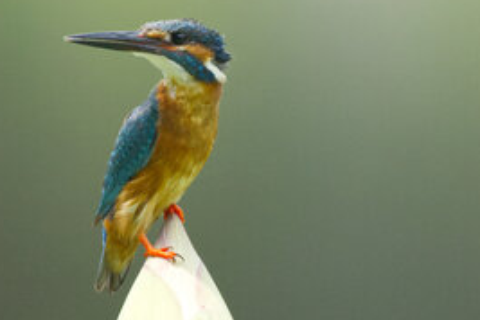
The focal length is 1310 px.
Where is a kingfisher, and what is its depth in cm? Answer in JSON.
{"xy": [159, 135], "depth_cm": 60.7}
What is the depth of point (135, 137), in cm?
60.5
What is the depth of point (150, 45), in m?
0.574
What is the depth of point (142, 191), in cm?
59.9
